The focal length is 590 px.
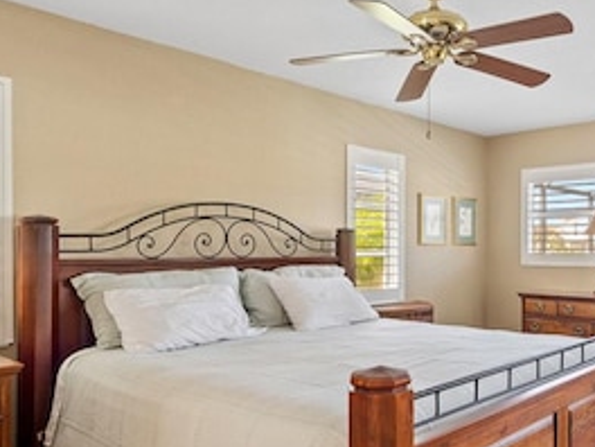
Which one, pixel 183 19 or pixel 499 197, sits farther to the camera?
pixel 499 197

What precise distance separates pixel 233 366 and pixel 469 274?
406 centimetres

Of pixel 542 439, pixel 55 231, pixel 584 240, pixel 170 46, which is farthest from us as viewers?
pixel 584 240

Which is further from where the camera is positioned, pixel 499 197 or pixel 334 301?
pixel 499 197

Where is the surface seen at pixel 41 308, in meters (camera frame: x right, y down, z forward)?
(-1.22, 0.44, 3.40)

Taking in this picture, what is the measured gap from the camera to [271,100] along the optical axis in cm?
462

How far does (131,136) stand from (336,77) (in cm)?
152

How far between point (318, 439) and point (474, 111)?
4.16 m

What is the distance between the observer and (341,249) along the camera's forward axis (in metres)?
4.76

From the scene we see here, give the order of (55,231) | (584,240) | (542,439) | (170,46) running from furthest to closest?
1. (584,240)
2. (170,46)
3. (55,231)
4. (542,439)

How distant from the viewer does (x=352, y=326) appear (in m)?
3.87

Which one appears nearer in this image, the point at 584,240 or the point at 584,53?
the point at 584,53

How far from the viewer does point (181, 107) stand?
419 cm

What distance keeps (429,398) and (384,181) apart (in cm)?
350

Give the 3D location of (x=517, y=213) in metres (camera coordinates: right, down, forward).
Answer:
(2.37, -0.11, 5.98)

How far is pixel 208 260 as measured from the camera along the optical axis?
4132mm

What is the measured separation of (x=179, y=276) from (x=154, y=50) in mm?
1452

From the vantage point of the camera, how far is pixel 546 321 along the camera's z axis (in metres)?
5.04

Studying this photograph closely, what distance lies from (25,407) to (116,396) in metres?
0.88

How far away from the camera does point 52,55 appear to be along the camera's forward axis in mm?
3733

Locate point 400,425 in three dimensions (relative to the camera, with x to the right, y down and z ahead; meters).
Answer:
(0.27, 0.53, 1.50)

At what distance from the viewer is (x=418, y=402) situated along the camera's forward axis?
6.43 feet

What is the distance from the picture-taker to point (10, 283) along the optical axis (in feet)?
11.6
